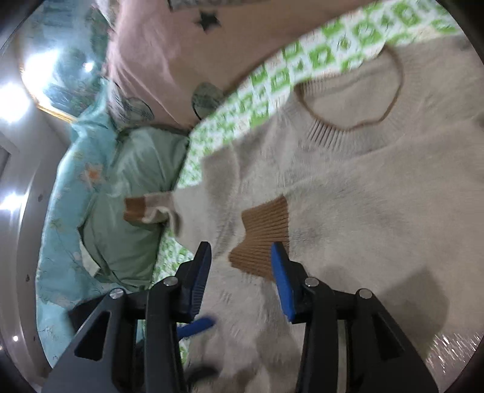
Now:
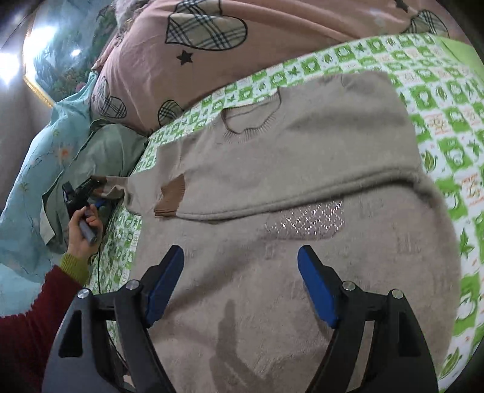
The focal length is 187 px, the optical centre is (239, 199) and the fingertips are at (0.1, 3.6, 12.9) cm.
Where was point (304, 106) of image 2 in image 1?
[458, 81]
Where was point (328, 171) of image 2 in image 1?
out of view
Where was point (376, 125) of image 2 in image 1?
out of view
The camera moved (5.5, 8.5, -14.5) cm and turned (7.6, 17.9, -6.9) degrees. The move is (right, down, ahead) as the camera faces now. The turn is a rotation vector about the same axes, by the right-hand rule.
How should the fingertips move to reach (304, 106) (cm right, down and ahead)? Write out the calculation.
Match in image 1: (458, 81)
Lens distortion: too large to triangulate
Depth ≈ 24.5 cm
Right of the camera ≈ 9.8 cm
Down from the camera ≈ -14.1 cm
From the fingertips = (right, down, depth) - fingertips = (9.8, -14.1, 24.5) - (0.1, 3.6, 12.9) = (9.7, -17.7, 11.6) cm
Between the fingers? no
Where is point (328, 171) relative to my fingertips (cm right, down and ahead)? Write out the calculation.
Match in image 1: out of view, so can't triangulate
Depth ≈ 18.2 cm
Right of the camera ≈ 9.4 cm
Down from the camera ≈ -3.0 cm
From the fingertips = (right, down, depth) - fingertips = (9.4, -3.0, 18.2) - (0.1, 3.6, 12.9) = (9.3, -6.6, 5.3) cm
Between the fingers? no
